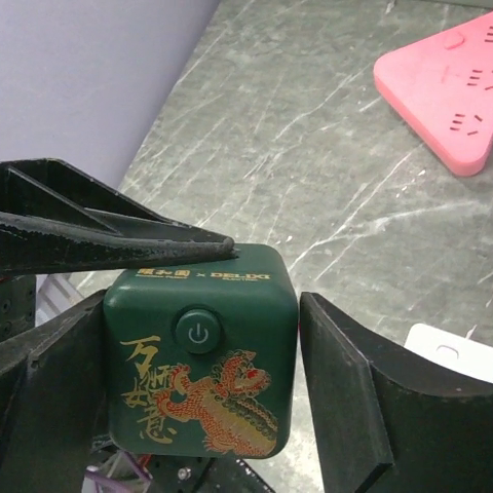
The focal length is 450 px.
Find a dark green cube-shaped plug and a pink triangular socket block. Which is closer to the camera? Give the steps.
Dark green cube-shaped plug: at (201, 318), depth: about 12.1 cm
Pink triangular socket block: at (447, 77), depth: about 38.4 cm
Compare the depths: 12.1 < 38.4
Closer: dark green cube-shaped plug
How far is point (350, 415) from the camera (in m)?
0.095
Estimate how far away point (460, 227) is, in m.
0.379
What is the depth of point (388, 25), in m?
0.480
